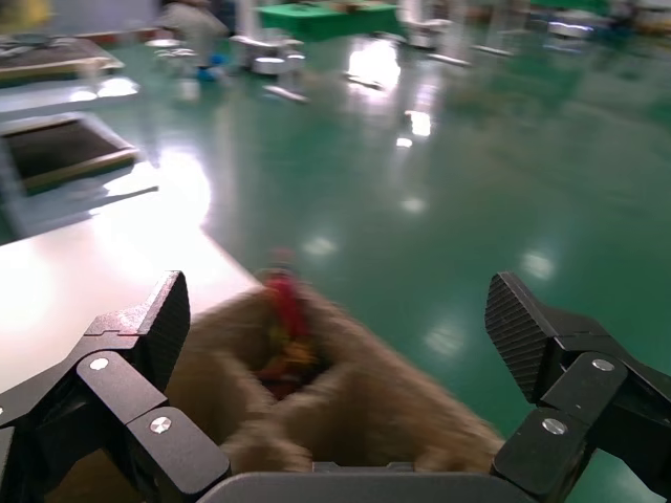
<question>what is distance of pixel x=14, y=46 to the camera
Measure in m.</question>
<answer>around 1.655 meters</answer>
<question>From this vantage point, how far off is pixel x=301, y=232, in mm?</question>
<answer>around 2348 millimeters</answer>
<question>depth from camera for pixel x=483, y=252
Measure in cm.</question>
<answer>around 224.0 centimeters</answer>
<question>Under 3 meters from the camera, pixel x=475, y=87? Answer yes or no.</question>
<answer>no</answer>
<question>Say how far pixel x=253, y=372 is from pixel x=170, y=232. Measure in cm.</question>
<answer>around 63.2 centimeters</answer>
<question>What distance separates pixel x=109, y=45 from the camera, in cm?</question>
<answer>around 544.3 centimeters</answer>
